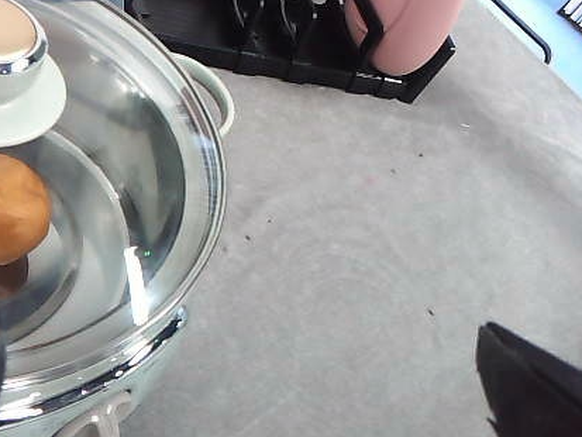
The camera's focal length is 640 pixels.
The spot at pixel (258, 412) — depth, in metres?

Approx. 0.413 m.

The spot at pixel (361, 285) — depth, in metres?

Approx. 0.516 m.

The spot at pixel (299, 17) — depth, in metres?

Approx. 0.620 m.

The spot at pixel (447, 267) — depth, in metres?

Approx. 0.578 m.

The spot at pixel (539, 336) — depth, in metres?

Approx. 0.580 m.

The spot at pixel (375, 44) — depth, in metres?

Approx. 0.635 m.

